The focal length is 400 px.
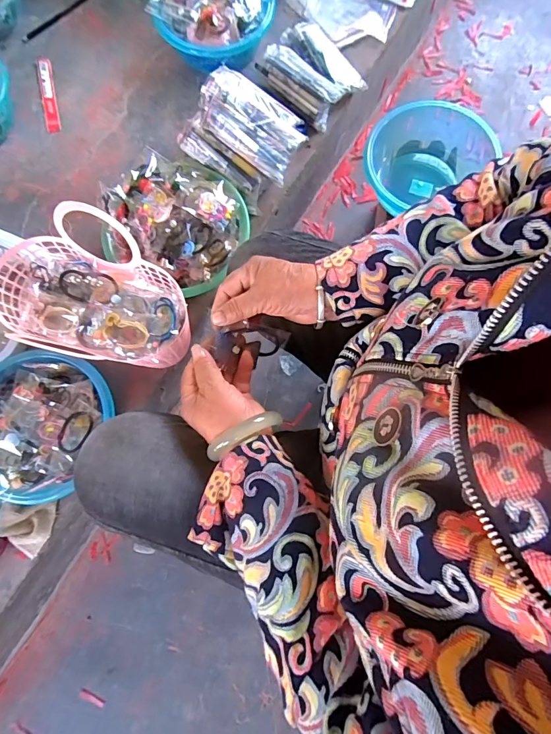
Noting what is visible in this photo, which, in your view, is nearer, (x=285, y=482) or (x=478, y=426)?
(x=478, y=426)

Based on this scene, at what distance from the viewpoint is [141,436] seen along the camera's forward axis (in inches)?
14.82

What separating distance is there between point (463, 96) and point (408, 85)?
0.14m

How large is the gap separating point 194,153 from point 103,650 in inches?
36.59

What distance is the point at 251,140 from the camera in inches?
25.74

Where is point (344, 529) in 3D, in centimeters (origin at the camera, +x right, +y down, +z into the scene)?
(4.2, 9.9, 24.1)

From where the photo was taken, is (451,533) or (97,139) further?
(97,139)

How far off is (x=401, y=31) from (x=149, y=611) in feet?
4.33

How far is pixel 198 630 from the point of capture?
0.77m

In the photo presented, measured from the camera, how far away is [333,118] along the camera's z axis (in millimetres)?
782

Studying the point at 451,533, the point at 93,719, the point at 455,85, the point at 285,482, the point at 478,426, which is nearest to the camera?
the point at 478,426

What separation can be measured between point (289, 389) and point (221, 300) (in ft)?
1.58

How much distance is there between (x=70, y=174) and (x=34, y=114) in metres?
0.17

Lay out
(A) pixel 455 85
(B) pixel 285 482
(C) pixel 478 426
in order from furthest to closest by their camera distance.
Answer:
(A) pixel 455 85 > (B) pixel 285 482 > (C) pixel 478 426

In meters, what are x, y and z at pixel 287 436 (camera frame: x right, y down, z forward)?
(0.014, 0.080, 0.458)

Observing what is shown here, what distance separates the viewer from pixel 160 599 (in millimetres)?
778

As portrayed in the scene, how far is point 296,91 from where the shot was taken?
74.3cm

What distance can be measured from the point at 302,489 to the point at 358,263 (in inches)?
8.12

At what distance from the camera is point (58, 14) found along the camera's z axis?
84.0 cm

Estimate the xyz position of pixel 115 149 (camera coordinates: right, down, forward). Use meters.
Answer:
(-0.312, -0.422, 0.772)

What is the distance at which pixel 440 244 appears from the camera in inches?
13.74

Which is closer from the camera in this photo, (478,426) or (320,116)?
(478,426)

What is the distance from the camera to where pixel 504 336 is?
0.17 metres
